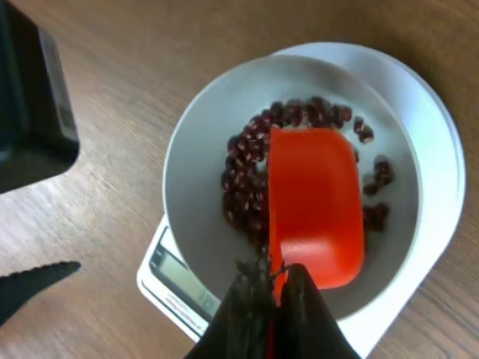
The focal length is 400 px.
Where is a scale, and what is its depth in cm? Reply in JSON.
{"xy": [168, 283], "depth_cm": 27.4}
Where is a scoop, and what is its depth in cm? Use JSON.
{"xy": [313, 172], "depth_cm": 13.2}
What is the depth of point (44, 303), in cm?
33.6
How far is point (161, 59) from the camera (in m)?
0.299
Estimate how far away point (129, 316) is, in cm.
30.6
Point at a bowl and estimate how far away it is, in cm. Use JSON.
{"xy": [275, 78], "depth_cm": 19.6}
